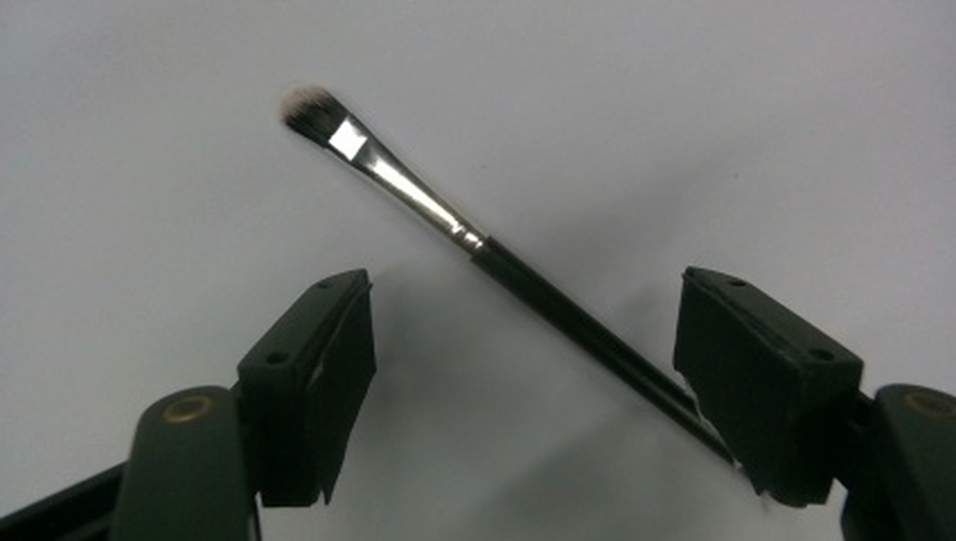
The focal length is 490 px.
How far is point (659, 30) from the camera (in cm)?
11.5
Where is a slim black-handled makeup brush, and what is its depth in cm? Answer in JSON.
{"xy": [316, 118], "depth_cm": 10.9}
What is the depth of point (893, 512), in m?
0.056
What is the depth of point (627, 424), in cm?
11.8
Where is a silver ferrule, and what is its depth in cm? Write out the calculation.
Location: (357, 147)
Opposite edges: (338, 129), (474, 251)
Apparent size = √((474 − 338)² + (251 − 129)²) = 183 px
Real size ≈ 4.1 cm
Distance from the camera = focal length × real size / apparent size = 490 × 4.1 / 183 = 11.0 cm
